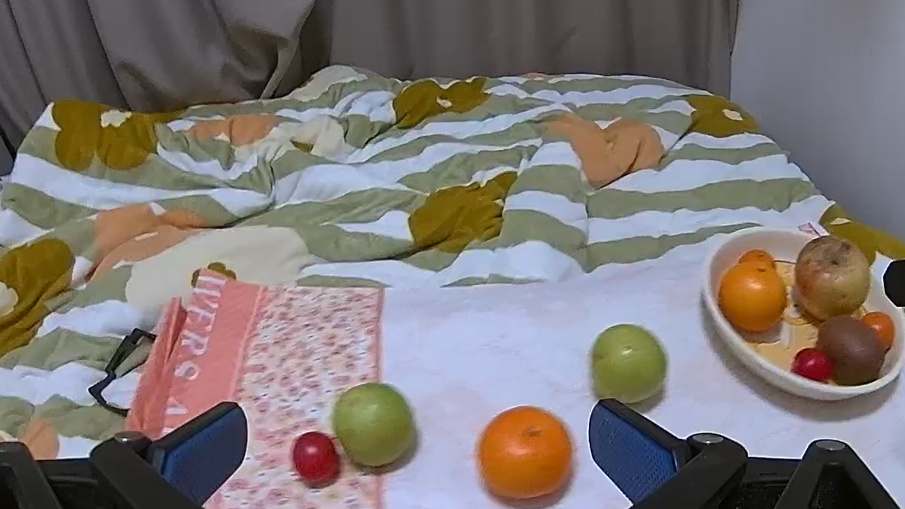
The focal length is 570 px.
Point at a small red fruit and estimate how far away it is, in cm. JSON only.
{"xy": [315, 456], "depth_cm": 34.2}
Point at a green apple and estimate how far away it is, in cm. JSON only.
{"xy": [375, 424], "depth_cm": 33.8}
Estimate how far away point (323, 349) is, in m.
0.443
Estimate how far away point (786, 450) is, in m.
0.321
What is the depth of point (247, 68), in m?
1.351
